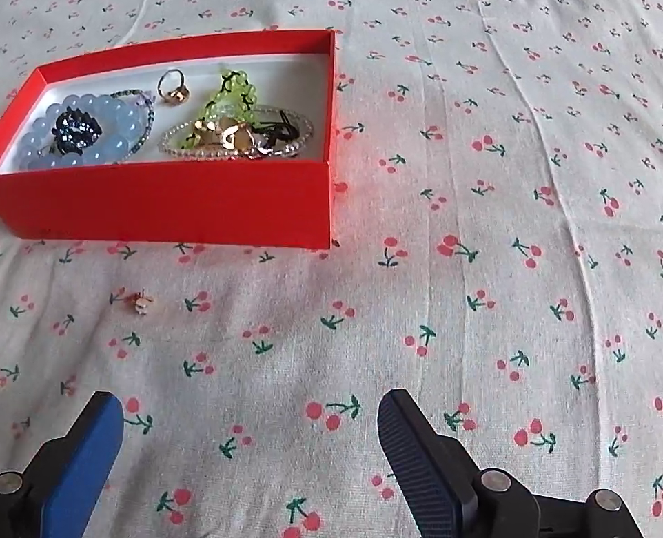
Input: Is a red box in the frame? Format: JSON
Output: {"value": true}
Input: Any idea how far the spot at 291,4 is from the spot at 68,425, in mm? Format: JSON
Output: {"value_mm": 318}
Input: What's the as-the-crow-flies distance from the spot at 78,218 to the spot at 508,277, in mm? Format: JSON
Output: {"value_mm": 198}
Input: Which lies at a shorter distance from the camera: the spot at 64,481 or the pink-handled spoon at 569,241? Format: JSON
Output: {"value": null}
